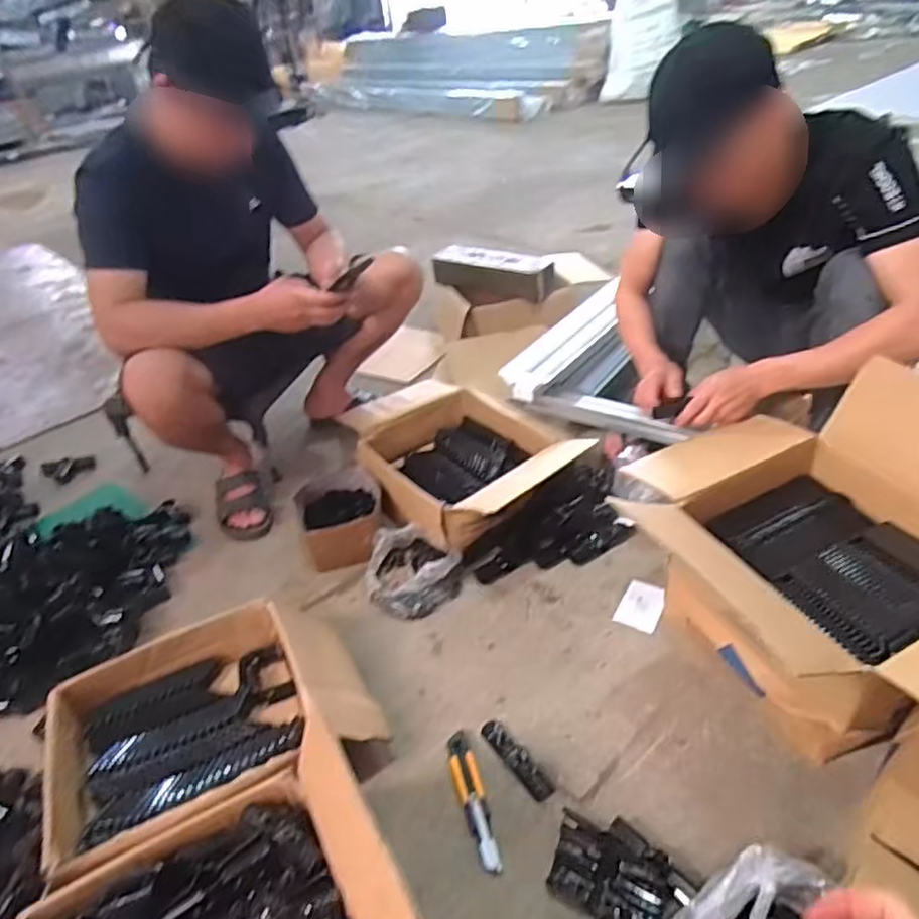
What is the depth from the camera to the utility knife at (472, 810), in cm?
87.9
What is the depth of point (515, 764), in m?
0.912
